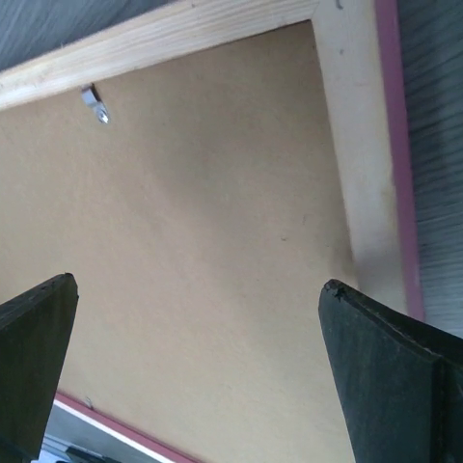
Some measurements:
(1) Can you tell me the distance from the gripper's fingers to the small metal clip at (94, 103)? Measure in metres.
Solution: About 0.095 m
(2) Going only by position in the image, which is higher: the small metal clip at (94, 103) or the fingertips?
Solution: The small metal clip at (94, 103)
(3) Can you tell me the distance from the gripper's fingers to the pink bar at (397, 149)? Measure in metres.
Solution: About 0.079 m
